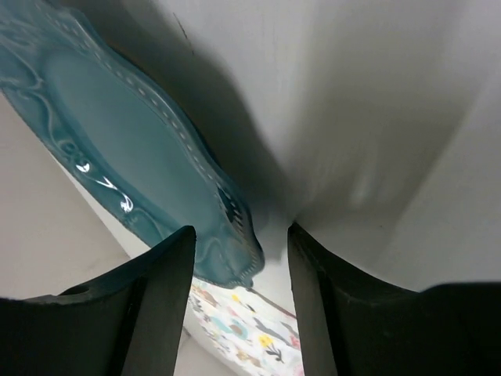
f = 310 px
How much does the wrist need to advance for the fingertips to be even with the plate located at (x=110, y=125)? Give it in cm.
6.1cm
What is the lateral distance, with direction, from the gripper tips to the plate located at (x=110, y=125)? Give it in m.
0.076m left
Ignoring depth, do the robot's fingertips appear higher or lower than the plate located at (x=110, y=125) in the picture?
lower
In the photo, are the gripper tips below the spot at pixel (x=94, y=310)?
no
